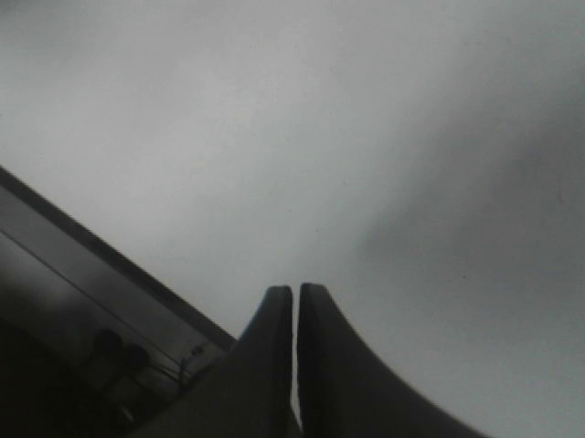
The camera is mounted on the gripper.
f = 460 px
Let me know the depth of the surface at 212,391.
71 millimeters
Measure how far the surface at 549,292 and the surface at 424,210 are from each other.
61 millimeters
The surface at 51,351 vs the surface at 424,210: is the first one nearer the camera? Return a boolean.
false
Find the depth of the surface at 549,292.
192 millimeters
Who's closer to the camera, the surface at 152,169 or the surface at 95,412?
the surface at 152,169
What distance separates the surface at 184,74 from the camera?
203 millimeters
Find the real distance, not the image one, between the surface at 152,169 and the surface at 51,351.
121 millimeters
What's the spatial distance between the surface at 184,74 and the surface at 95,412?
190 millimeters
